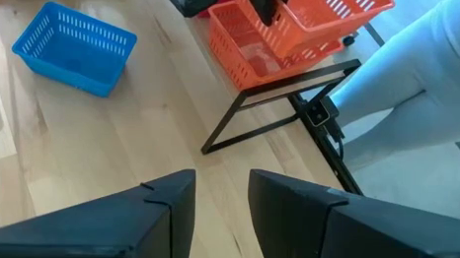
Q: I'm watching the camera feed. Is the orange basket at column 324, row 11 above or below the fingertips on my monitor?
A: The orange basket at column 324, row 11 appears above the fingertips in the shot.
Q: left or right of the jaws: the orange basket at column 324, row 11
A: That's right.
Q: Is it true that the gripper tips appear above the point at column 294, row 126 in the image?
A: No.
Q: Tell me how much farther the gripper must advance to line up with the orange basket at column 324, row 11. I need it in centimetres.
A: Approx. 34.5 centimetres.
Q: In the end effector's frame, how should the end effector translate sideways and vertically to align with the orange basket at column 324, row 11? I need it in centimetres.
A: Go 15.7 centimetres right and 6.1 centimetres up.
